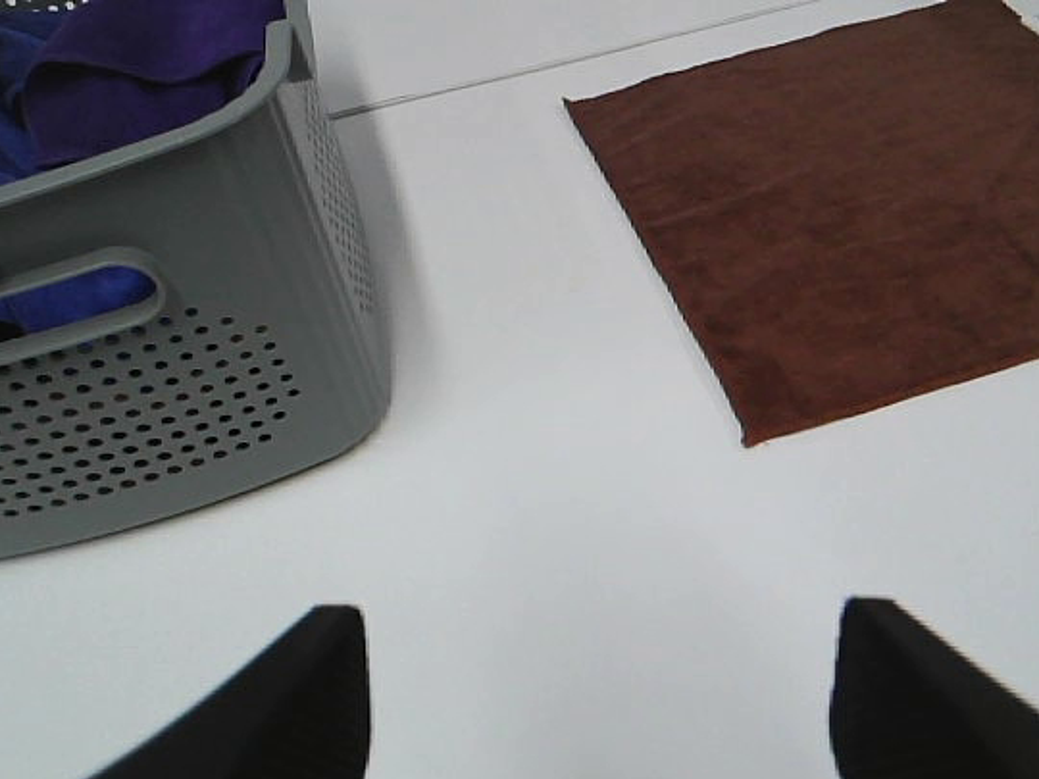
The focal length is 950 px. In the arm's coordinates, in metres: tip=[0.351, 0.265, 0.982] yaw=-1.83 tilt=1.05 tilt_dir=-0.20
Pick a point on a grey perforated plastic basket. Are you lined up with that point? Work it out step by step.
Grey perforated plastic basket: pixel (145, 412)
Going straight down, the gripper lands: below the picture
Offset right in the picture: about -0.203 m
Offset up in the picture: about 0.204 m
Picture right, in the arm's axes = (cos(yaw), sin(yaw)) = (cos(-1.83), sin(-1.83)) = (-0.256, -0.967)
Picture up, in the arm's axes = (-sin(yaw), cos(yaw)) = (0.967, -0.256)
Move = offset right * picture right + offset up * picture up = -0.203 * (-0.256, -0.967) + 0.204 * (0.967, -0.256) = (0.249, 0.144) m
Target = tip + move = (0.351, 0.265) + (0.249, 0.144) = (0.600, 0.409) m
Distance to move = sqrt(0.249^2 + 0.144^2) = 0.288 m
Lined up (within 0.02 m)? 0.288 >= 0.02, so no
